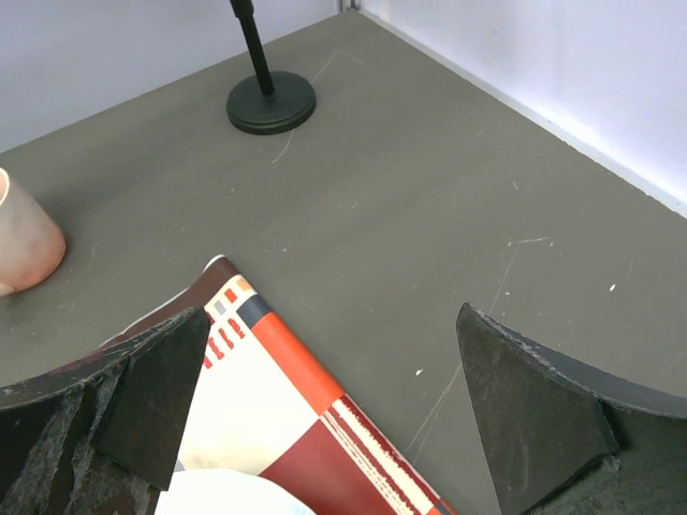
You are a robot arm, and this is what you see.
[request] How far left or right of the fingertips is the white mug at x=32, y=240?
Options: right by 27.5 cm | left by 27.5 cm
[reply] left by 27.5 cm
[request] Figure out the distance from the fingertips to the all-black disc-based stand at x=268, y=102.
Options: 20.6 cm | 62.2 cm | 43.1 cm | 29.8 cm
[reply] 43.1 cm
